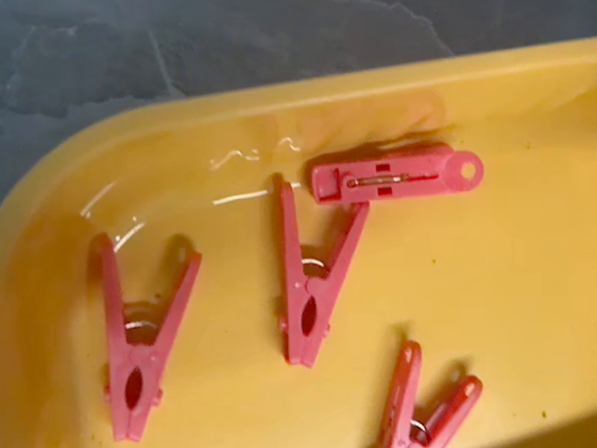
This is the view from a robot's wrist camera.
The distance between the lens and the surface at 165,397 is 185 millimeters.
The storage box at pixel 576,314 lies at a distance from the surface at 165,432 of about 152 millimeters.
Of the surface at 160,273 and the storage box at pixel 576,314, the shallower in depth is the surface at 160,273.
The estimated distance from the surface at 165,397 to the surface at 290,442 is 43 millimeters.
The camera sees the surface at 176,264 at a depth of 185 millimeters.
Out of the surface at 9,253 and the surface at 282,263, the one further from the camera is the surface at 282,263.
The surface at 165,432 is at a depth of 185 millimeters.
